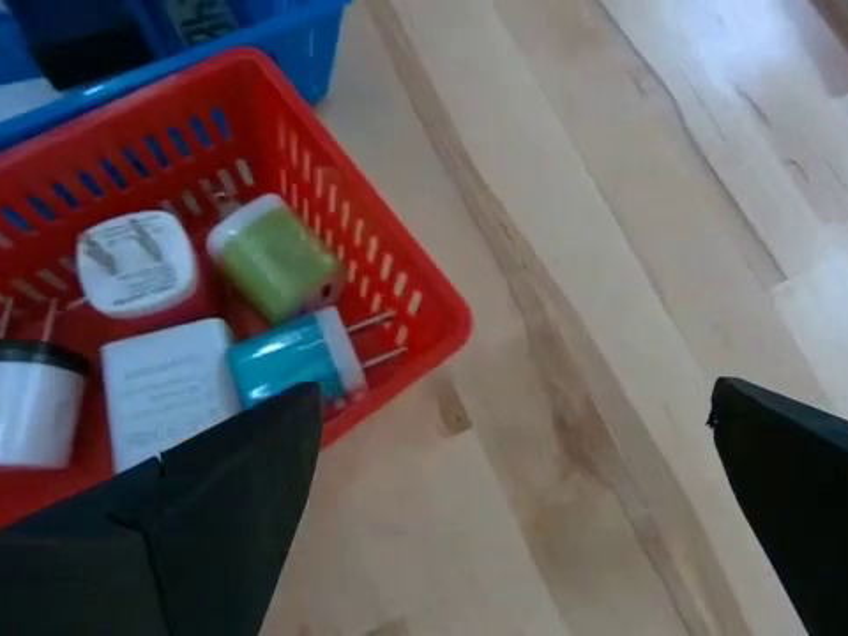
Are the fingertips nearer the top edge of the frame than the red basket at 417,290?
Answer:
no
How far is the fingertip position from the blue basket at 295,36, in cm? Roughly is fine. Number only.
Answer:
15
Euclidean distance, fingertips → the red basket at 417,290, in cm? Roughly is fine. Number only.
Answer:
7
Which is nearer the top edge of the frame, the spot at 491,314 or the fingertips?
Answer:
the spot at 491,314
